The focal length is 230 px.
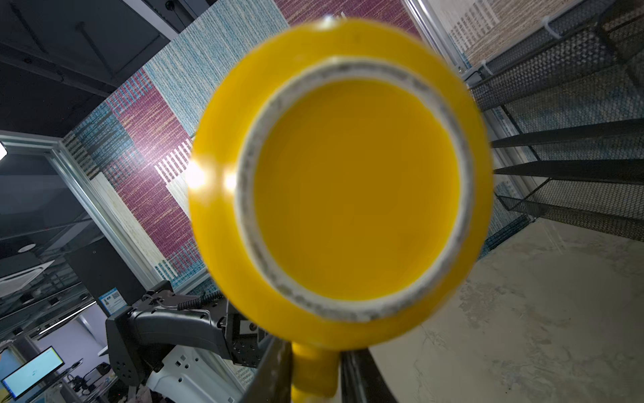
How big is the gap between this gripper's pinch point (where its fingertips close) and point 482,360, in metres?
0.473

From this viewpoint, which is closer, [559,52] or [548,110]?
[559,52]

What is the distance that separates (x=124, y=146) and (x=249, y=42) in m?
0.455

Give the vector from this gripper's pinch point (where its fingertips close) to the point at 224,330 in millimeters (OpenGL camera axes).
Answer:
(-108, -92, -167)

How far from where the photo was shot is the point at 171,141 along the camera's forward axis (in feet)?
2.130

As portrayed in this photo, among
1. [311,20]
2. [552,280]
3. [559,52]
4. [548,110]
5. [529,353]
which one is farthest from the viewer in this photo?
[311,20]

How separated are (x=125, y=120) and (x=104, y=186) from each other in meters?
0.195

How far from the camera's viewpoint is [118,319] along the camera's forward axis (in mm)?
304

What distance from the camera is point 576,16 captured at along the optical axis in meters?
0.317

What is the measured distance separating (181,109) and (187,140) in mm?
80

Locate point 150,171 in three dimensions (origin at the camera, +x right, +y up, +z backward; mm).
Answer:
(-488, 75, -660)

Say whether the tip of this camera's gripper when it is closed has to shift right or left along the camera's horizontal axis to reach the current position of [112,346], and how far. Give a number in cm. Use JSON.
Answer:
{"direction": "left", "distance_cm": 28.3}

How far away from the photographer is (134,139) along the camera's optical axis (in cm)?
65.0

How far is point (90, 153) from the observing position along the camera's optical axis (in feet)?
2.158

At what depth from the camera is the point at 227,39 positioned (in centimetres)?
61.6

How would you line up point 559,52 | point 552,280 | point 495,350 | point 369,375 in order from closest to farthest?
1. point 369,375
2. point 559,52
3. point 495,350
4. point 552,280

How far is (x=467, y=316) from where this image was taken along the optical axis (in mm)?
484

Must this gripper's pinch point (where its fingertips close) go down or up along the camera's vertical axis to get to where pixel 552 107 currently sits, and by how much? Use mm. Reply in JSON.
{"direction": "up", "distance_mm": 224}

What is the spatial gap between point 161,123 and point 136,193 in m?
0.209

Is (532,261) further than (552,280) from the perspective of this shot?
Yes

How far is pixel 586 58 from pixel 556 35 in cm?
16.1

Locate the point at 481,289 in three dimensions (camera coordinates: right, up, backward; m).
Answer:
(0.372, -0.194, -0.517)

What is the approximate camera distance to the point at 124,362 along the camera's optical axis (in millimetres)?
315

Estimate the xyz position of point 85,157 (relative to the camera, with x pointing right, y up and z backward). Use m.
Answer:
(-0.681, 0.112, -0.660)

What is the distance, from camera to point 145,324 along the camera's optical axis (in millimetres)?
308

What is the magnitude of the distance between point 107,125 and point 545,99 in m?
1.088

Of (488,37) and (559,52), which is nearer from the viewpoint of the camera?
(559,52)
